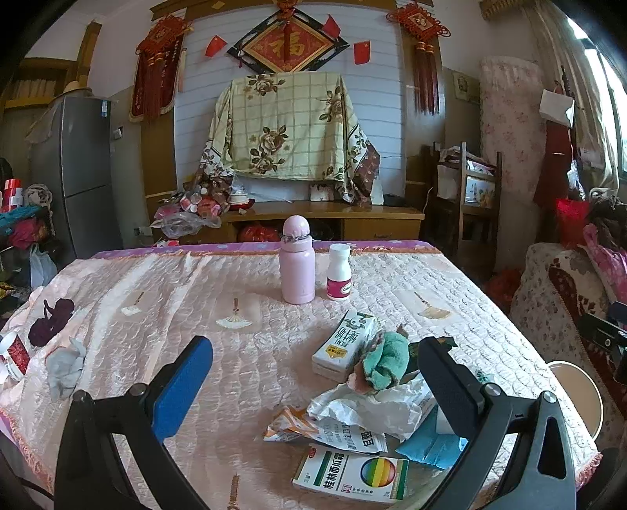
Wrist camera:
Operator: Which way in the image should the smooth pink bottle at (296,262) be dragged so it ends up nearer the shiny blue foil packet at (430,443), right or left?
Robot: right
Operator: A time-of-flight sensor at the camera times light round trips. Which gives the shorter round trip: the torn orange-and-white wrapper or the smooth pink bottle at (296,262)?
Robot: the torn orange-and-white wrapper
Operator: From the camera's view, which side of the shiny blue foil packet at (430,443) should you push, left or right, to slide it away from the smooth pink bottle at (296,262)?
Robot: left
